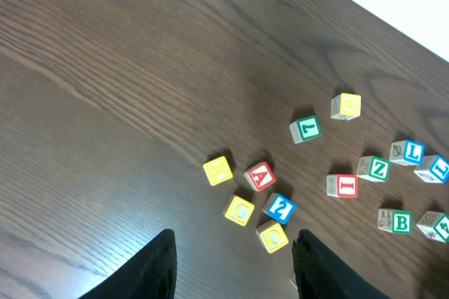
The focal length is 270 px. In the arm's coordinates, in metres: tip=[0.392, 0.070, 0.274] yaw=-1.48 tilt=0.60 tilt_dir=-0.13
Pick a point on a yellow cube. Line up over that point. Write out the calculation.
Yellow cube: pixel (217, 169)
Spot straight below the gripper: (201, 199)
Error right in the image ≈ 0.019 m
Error up in the image ≈ 0.040 m
Image right, in the arm's axes = (cos(yaw), sin(yaw)) = (cos(-1.48), sin(-1.48)) = (0.091, -0.996)
Image up, in the arm's axes = (-sin(yaw), cos(yaw)) = (0.996, 0.091)
Move = error right · image right + error up · image up = 0.019 · (0.091, -0.996) + 0.040 · (0.996, 0.091) = (0.042, -0.015) m
Target = tip + move = (0.392, 0.070) + (0.042, -0.015) = (0.434, 0.055) m
Distance to move = √(0.042² + (-0.015)²) = 0.045 m
Already lined up (within 0.02 m)? 0.045 ≥ 0.02, so no
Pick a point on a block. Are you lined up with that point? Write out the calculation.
Block: pixel (433, 171)
Spot straight below the gripper: (201, 199)
Error right in the image ≈ 0.330 m
Error up in the image ≈ 0.040 m
Image right, in the arm's axes = (cos(yaw), sin(yaw)) = (cos(-1.48), sin(-1.48)) = (0.091, -0.996)
Image up, in the arm's axes = (-sin(yaw), cos(yaw)) = (0.996, 0.091)
Move = error right · image right + error up · image up = 0.330 · (0.091, -0.996) + 0.040 · (0.996, 0.091) = (0.070, -0.325) m
Target = tip + move = (0.392, 0.070) + (0.070, -0.325) = (0.462, -0.255) m
Distance to move = √(0.070² + (-0.325)²) = 0.332 m
Lined up (within 0.02 m)? 0.332 ≥ 0.02, so no
